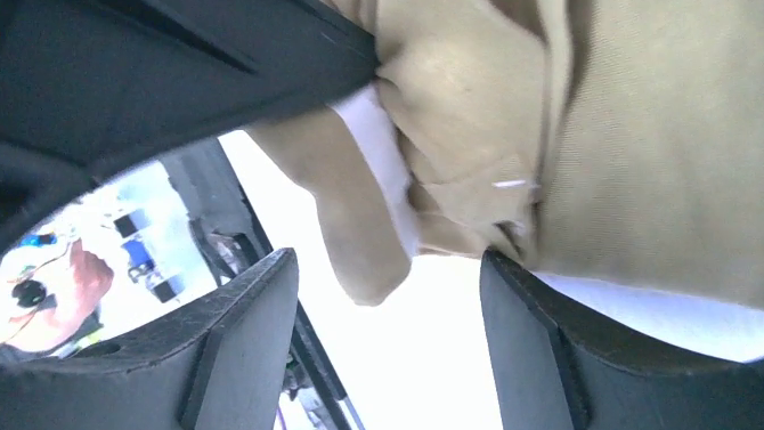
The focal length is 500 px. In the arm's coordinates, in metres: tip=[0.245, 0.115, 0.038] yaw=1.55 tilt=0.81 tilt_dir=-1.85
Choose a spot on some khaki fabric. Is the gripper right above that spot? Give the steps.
Khaki fabric: at (636, 69)
Where the gripper would land: (386, 263)
Error right in the image ≈ 0.045 m
Error up in the image ≈ 0.069 m
Image right, in the arm's axes = (cos(yaw), sin(yaw)) = (cos(1.55), sin(1.55)) = (0.021, 1.000)
Image up, in the arm's axes = (-sin(yaw), cos(yaw)) = (-1.000, 0.021)
Move = error right × image right + error up × image up = 0.045 × (0.021, 1.000) + 0.069 × (-1.000, 0.021) = (-0.068, 0.046) m
Goal = tip + move = (0.245, 0.115) + (-0.068, 0.046) = (0.177, 0.161) m
Distance to move = √((-0.068)² + 0.046²) = 0.082 m
Lined up (within 0.02 m)? 0.082 ≥ 0.02, so no
